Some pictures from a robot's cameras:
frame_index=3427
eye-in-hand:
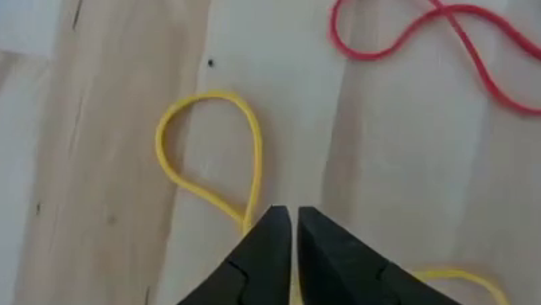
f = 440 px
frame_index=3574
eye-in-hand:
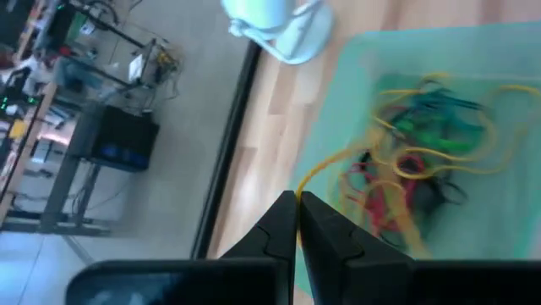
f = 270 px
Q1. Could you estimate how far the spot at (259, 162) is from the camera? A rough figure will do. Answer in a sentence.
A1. The camera sees the spot at (259, 162) at a depth of 41 cm.

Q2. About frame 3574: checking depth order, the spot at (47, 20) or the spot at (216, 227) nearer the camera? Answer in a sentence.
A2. For the spot at (47, 20) versus the spot at (216, 227), closer to the camera is the spot at (216, 227).

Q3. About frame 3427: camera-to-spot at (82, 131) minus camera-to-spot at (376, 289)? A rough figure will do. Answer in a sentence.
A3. From the camera, the spot at (82, 131) is more distant than the spot at (376, 289) by 6 cm.

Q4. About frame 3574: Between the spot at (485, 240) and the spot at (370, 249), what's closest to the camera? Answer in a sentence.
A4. Comparing the spot at (485, 240) with the spot at (370, 249), the nearer to the camera is the spot at (370, 249).

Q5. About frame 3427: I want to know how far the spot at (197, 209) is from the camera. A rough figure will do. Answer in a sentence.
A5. From where the picture was taken, the spot at (197, 209) is about 13 cm away.

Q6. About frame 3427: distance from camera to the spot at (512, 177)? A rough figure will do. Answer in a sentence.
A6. The range from the camera to the spot at (512, 177) is 14 cm.

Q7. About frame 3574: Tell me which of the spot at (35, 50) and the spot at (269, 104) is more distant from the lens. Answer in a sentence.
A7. Depth comparison of the spot at (35, 50) and the spot at (269, 104): the farther is the spot at (35, 50).

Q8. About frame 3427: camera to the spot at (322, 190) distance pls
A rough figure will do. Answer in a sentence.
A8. The spot at (322, 190) has a depth from the camera of 14 cm.

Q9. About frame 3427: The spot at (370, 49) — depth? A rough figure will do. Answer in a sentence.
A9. The distance between the lens and the spot at (370, 49) is 13 cm.

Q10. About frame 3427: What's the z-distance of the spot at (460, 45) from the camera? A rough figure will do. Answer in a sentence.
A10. From the lens, the spot at (460, 45) is about 14 cm away.

